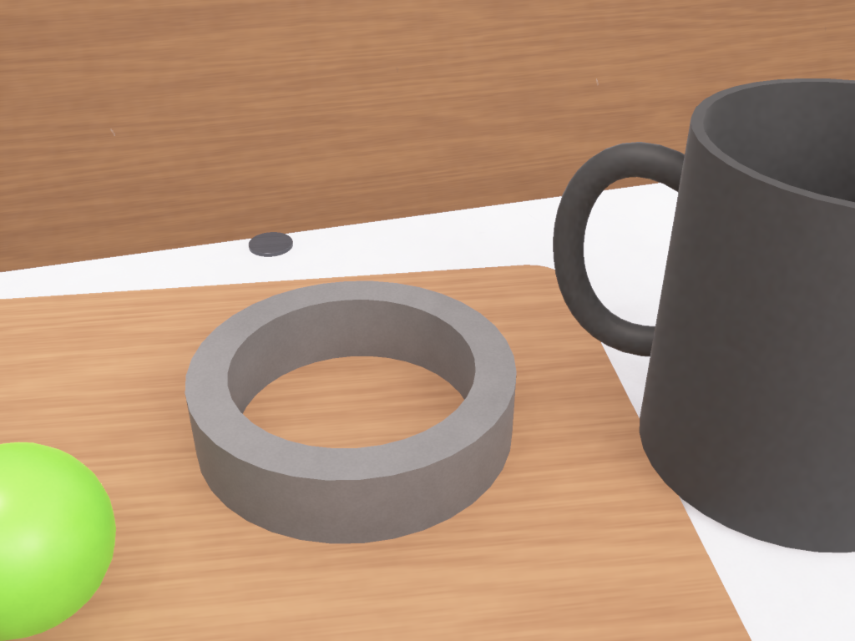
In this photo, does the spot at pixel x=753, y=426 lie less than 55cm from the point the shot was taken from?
yes

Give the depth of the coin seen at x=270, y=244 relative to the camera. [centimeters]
39.2cm

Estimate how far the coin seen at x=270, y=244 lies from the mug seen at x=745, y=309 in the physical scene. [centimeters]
22.6cm

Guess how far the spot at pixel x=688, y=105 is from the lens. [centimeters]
79.3cm

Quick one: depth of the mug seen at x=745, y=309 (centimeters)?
22.2cm

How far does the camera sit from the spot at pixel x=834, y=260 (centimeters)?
20.2cm

